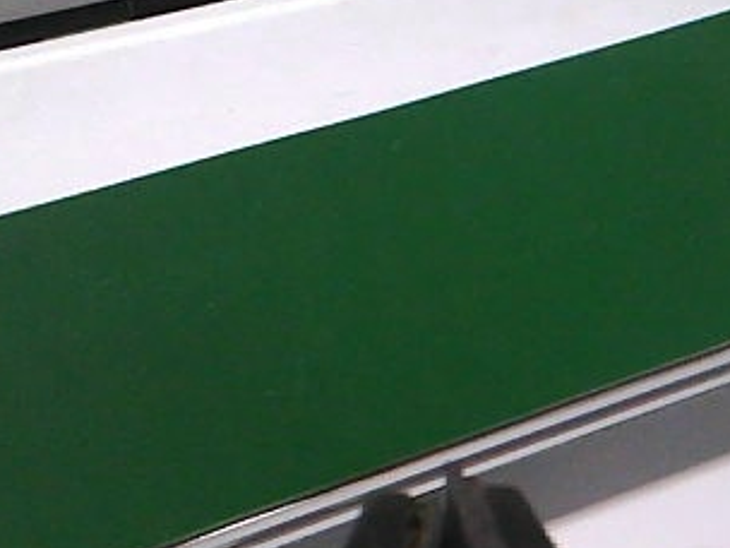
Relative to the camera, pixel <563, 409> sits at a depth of 362 millimeters.
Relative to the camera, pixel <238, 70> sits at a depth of 577 millimeters.
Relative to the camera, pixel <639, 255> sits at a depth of 396 millimeters.
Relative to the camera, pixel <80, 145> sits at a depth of 546 millimeters.
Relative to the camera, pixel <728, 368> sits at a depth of 377 millimeters.
